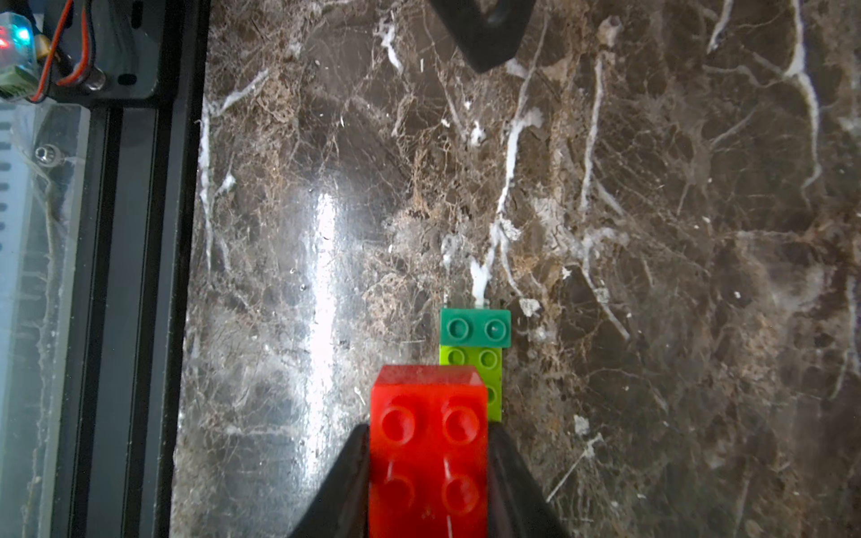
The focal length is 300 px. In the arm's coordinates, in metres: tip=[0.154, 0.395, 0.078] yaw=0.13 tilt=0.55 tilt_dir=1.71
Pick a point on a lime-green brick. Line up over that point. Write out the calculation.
Lime-green brick: pixel (485, 357)
Where the gripper would land: (431, 439)
Gap right in the image ≈ 0.025 m
Gap up in the image ≈ 0.016 m
Image right, in the arm's axes = (cos(yaw), sin(yaw)) = (cos(0.13), sin(0.13)) = (0.992, 0.130)
Image up, in the arm's axes = (-sin(yaw), cos(yaw)) = (-0.130, 0.992)
Move = gap right * image right + gap up * image up = 0.025 * (0.992, 0.130) + 0.016 * (-0.130, 0.992) = (0.023, 0.019) m
Goal = tip + move = (0.154, 0.395) + (0.023, 0.019) = (0.177, 0.414) m
Distance to move = sqrt(0.023^2 + 0.019^2) = 0.030 m
Lined up to begin with (within 0.02 m)? 0.030 >= 0.02, so no
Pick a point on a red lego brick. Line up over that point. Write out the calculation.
Red lego brick: pixel (428, 402)
Where the gripper would land: (431, 439)
Gap right in the image ≈ 0.000 m
Gap up in the image ≈ 0.015 m
Image right, in the arm's axes = (cos(yaw), sin(yaw)) = (cos(0.13), sin(0.13)) = (0.992, 0.130)
Image up, in the arm's axes = (-sin(yaw), cos(yaw)) = (-0.130, 0.992)
Move = gap right * image right + gap up * image up = 0.000 * (0.992, 0.130) + 0.015 * (-0.130, 0.992) = (-0.002, 0.015) m
Goal = tip + move = (0.154, 0.395) + (-0.002, 0.015) = (0.152, 0.410) m
Distance to move = sqrt((-0.002)^2 + 0.015^2) = 0.015 m
Lined up to begin with (within 0.02 m)? 0.015 < 0.02, so yes
